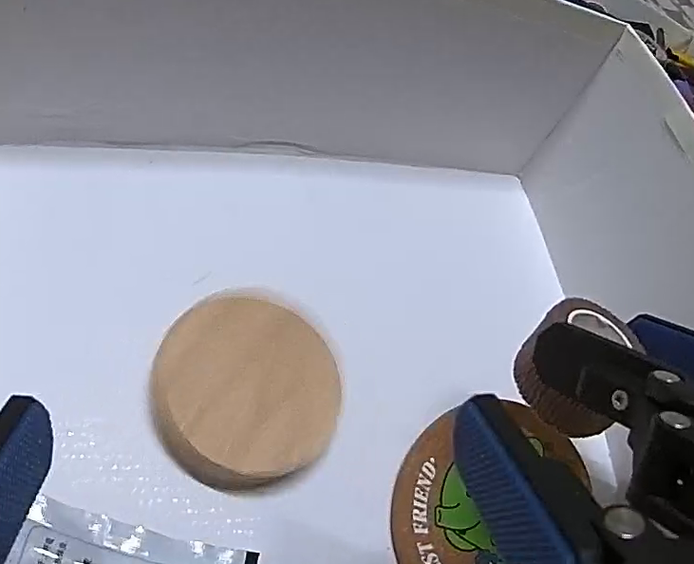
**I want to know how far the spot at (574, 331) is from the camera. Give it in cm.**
Roughly 15.5 centimeters.

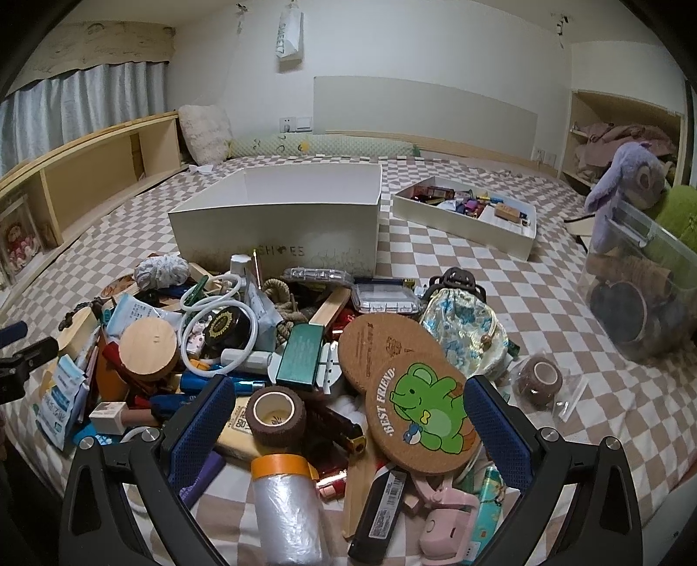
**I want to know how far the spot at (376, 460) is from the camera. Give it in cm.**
Roughly 15.8 centimeters.

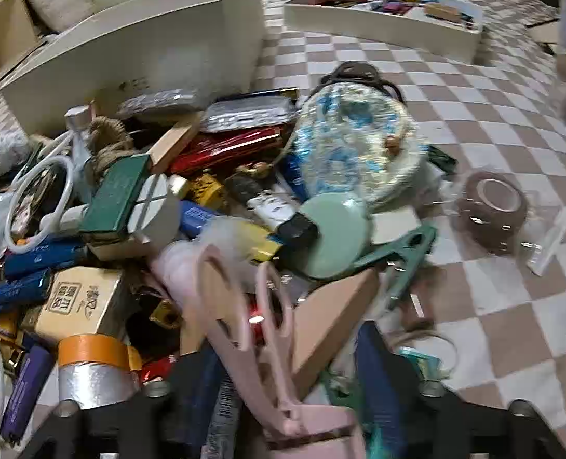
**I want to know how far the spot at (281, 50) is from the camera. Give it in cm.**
Roughly 40.3 centimeters.

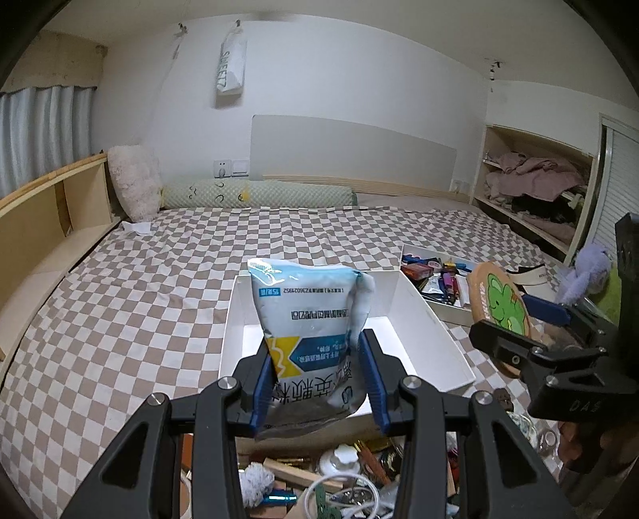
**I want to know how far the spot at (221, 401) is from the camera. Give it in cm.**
Roughly 6.5 centimeters.

